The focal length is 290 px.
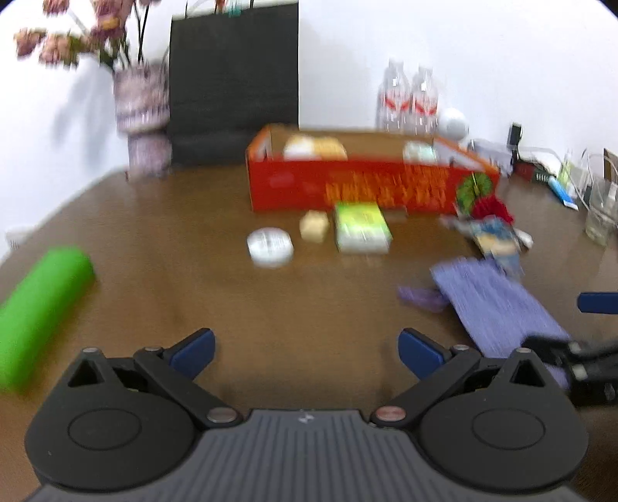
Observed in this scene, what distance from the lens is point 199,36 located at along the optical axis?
15.02 inches

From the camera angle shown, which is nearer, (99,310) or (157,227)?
(99,310)

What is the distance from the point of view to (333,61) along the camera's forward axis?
1.684ft

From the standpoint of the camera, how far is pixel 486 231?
0.28 m

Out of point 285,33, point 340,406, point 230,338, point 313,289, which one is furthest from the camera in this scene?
point 285,33

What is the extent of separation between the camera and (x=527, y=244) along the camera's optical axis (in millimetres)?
283

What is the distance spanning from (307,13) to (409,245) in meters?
0.54

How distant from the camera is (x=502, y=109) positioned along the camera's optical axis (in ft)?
1.82

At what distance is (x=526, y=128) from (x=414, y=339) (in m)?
0.82

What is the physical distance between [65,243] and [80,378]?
349mm

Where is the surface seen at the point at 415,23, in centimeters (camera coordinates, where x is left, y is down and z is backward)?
(-23.2, -52.5, -45.0)

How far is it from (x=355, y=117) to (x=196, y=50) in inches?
14.51

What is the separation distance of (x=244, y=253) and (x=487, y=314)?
0.708 ft

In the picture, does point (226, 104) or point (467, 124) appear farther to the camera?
point (467, 124)

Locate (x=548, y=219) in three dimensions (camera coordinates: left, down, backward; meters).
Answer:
(-0.408, -0.071, -0.370)

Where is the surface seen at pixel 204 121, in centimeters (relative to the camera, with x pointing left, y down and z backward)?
(19.9, -25.9, -47.2)

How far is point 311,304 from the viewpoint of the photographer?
21.3 centimetres

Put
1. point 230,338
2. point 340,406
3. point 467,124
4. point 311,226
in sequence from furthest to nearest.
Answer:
1. point 467,124
2. point 311,226
3. point 230,338
4. point 340,406

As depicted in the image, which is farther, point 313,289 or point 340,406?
point 313,289

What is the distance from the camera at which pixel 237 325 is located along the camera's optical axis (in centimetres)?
19.3

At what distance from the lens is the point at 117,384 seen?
0.06 m

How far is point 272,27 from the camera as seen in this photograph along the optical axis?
1.266ft

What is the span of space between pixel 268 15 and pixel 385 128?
339mm
